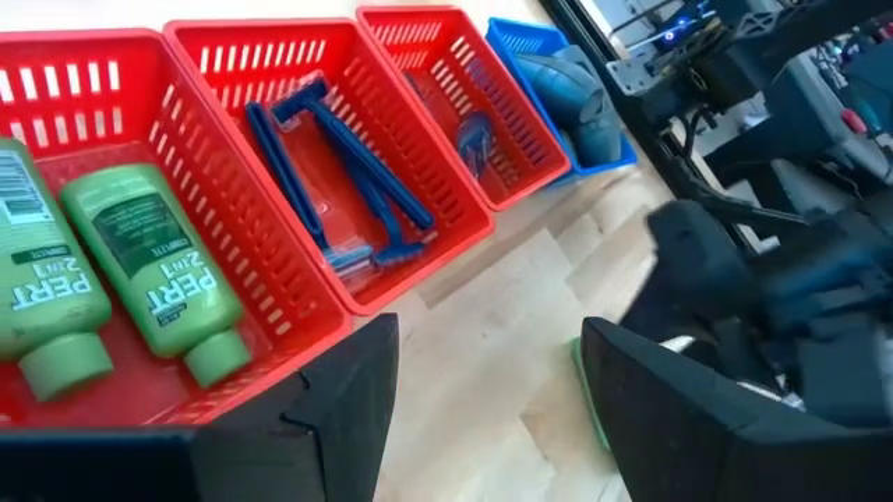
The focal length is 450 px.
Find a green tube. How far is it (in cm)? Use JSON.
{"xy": [119, 201], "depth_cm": 17.7}
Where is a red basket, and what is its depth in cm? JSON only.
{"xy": [103, 106], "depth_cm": 19.3}
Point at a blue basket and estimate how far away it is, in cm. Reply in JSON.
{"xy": [547, 39], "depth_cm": 42.6}
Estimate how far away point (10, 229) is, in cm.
15.4
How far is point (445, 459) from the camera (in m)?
0.248
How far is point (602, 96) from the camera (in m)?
0.353
